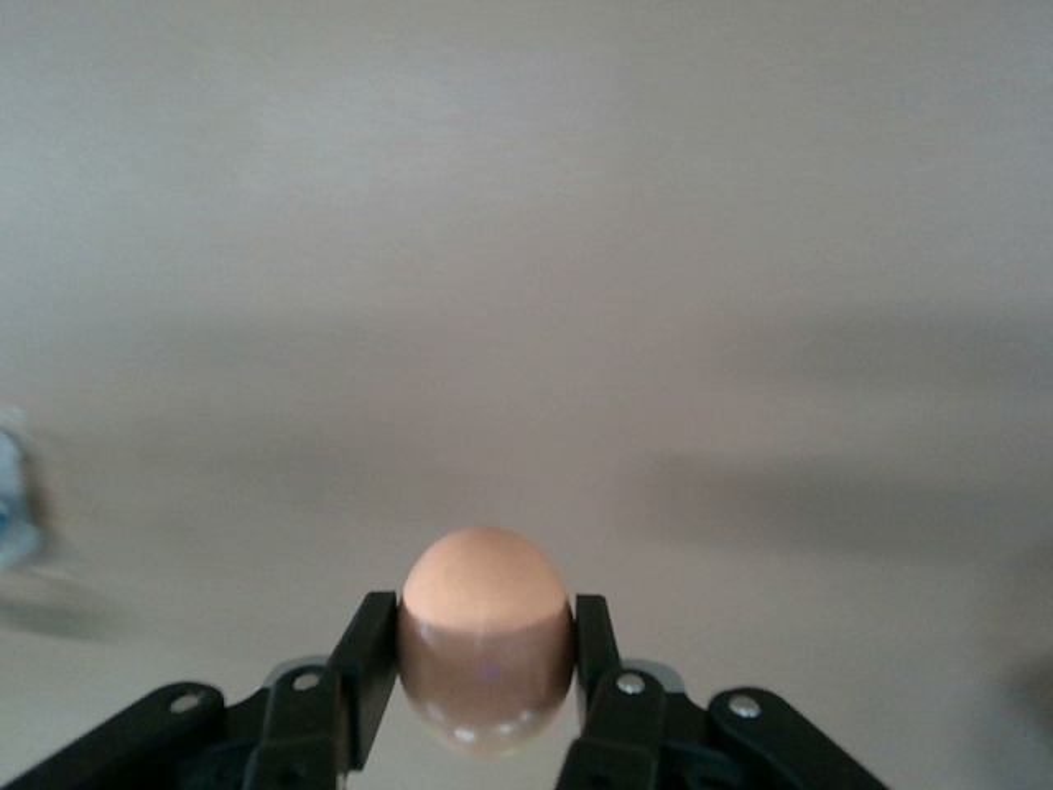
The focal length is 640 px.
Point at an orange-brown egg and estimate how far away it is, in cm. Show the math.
Location: (484, 609)
Endpoints: (486, 527), (486, 754)
Apparent size = 754 - 527 = 227 px
Real size ≈ 5.5 cm
Depth = focal length * real size / apparent size = 640 * 5.5 / 227 = 15.5 cm
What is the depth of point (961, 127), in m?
0.255
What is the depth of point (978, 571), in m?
0.301
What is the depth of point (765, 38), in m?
0.261
